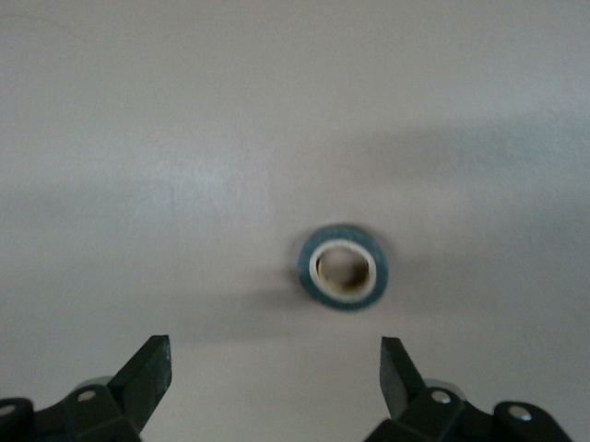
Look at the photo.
Operator: What's the move from fingertips to the roll at column 343, row 267, per gripper axis? Measure in mm. Format: JSON Positive means right and down and forward.
Robot: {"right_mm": 38, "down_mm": -31, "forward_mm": 60}
